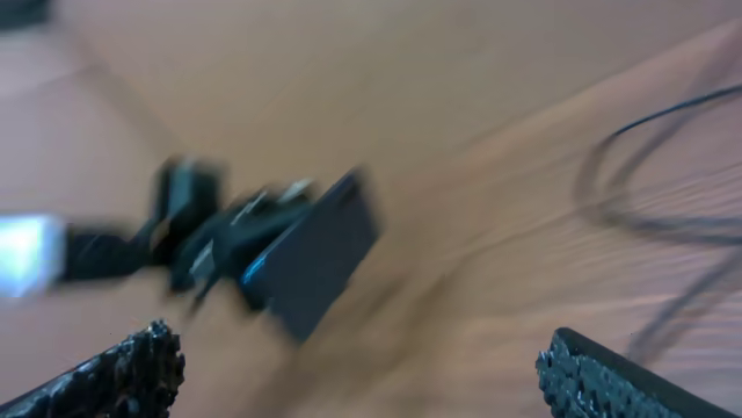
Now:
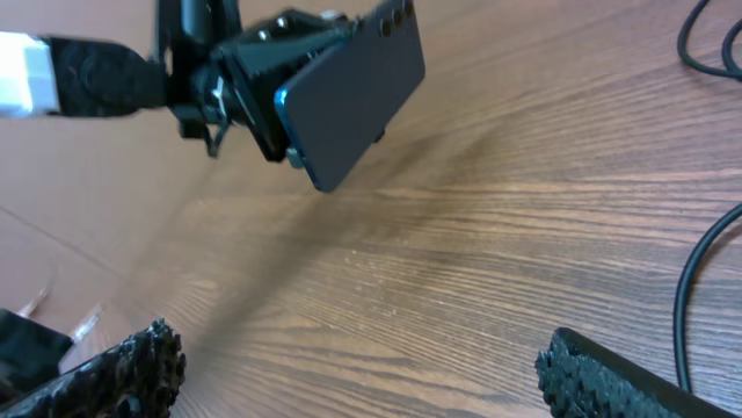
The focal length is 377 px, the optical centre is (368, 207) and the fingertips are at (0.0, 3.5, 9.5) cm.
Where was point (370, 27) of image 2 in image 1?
[325, 204]
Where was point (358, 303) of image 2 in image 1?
out of view
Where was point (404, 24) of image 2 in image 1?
[354, 200]
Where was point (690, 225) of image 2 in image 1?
[622, 347]
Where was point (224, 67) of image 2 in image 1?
[205, 242]
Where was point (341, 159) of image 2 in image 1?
[310, 312]
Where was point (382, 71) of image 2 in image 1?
[337, 236]
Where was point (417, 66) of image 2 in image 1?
[369, 230]
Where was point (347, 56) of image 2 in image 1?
[309, 228]
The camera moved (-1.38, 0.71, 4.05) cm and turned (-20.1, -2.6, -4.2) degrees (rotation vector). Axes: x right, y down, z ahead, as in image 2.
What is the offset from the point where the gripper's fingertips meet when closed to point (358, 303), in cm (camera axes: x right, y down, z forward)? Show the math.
Same point in image 1: out of view, so can't triangulate
Depth ≈ 34.0 cm
Right of the camera = (x - centre x) × depth / focal length = (358 - 368) × 34.0 / 377 = -0.9 cm
Down from the camera = (y - centre y) × depth / focal length = (303 - 207) × 34.0 / 377 = 8.7 cm
Offset = (right, down, depth) - fingertips = (-0.9, 8.7, 34.0) - (0.0, 3.5, 9.5) = (-0.9, 5.2, 24.5) cm
Between the fingers? no
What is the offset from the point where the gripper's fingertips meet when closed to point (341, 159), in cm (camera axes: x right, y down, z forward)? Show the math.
Same point in image 1: (310, 312)
Lens distortion: small
Without the rotation = (310, 312) rotated by (20.1, 2.6, 4.2) degrees = (327, 173)
Shift in x = 327 - 341 = -14 px
Pixels from centre = 327 - 368 = -41 px
Depth = (focal length × move right - pixels from centre × move ahead) / shift = (377 × (-1.38) - (-41) × 4.05) / (-14) = (-520.26 - (-166.05)) / (-14) = -354.21 / (-14) = 25.3 cm
Right of the camera = (x - centre x) × depth / focal length = (341 - 368) × 25.3 / 377 = -1.8 cm
Down from the camera = (y - centre y) × depth / focal length = (159 - 207) × 25.3 / 377 = -3.2 cm
Offset = (right, down, depth) - fingertips = (-1.8, -3.2, 25.3) - (0.0, 3.5, 9.5) = (-1.8, -6.7, 15.8) cm
Between the fingers? no
